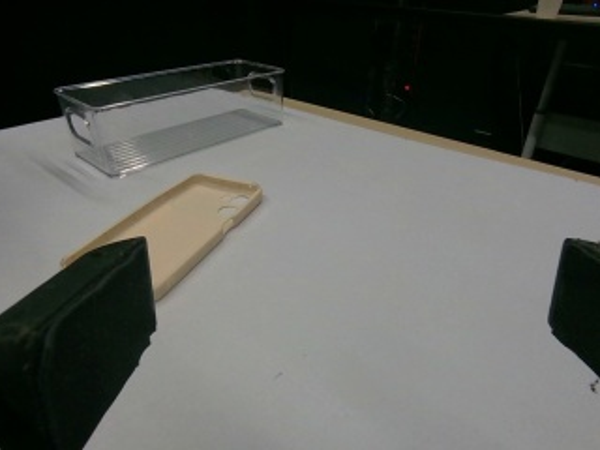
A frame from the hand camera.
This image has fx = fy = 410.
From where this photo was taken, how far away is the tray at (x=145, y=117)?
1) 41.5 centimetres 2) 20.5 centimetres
1
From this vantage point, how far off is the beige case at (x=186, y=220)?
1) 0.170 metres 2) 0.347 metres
2
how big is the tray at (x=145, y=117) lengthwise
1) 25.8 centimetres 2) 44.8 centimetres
1
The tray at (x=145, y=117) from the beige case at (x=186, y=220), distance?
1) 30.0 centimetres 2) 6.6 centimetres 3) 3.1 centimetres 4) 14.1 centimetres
4
